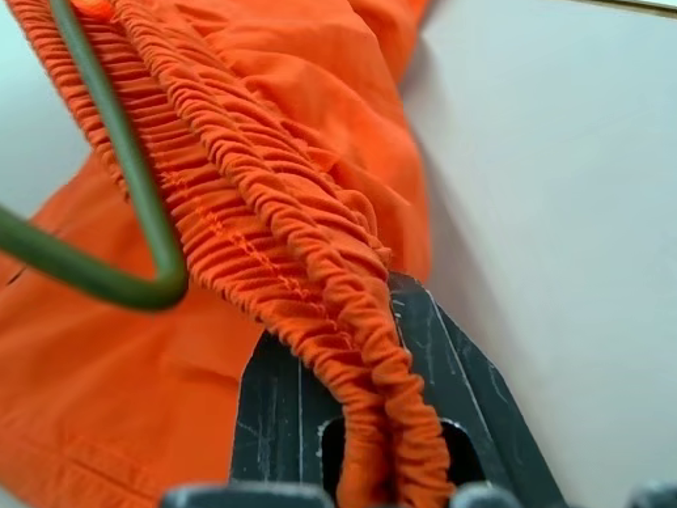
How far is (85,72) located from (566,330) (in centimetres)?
15.1

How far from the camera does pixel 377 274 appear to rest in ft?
0.250

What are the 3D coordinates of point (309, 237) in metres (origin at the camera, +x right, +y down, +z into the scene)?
(-0.004, -0.002, 0.069)

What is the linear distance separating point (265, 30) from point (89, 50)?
0.164ft

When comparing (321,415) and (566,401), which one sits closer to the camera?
(321,415)

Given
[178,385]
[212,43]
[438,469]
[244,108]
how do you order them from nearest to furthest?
[438,469] → [244,108] → [212,43] → [178,385]

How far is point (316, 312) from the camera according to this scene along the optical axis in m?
0.067

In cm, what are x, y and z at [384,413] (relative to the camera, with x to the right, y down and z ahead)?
(0.5, 1.9, 6.2)

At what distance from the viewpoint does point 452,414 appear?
2.41 inches

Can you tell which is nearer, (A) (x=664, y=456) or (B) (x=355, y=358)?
(B) (x=355, y=358)

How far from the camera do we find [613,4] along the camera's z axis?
0.250 metres

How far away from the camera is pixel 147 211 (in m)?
0.076

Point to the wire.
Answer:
(142,288)

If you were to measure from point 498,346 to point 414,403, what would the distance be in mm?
116

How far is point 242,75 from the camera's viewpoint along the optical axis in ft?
0.387

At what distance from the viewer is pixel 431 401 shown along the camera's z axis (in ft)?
0.204

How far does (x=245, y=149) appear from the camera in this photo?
78mm

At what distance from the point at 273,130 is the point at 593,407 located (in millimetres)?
123
